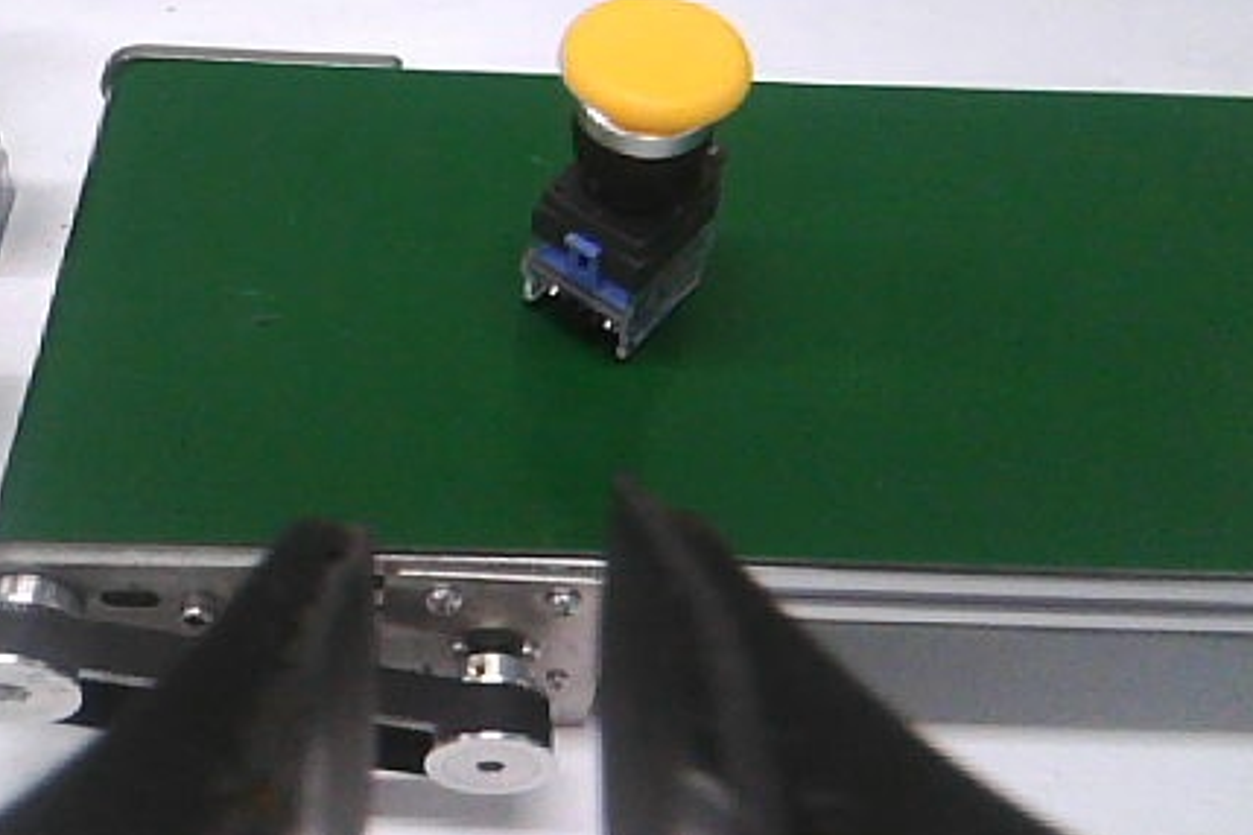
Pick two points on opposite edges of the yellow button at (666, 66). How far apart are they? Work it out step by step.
Actual size ≈ 3.7 cm
Opposite edges: (562, 49), (749, 80)
Size in the image = sqrt((749 - 562)^2 + (80 - 49)^2) = 190 px
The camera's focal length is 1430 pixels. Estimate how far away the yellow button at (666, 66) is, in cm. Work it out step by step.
Depth = focal length * actual size / size in the image = 1430 * 3.7 / 190 = 27.8 cm
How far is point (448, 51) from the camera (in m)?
0.498
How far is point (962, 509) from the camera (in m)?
0.301
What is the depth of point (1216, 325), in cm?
33.8
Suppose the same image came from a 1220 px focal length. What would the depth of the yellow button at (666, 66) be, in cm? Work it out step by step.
Depth = focal length * actual size / size in the image = 1220 * 3.7 / 190 = 23.8 cm
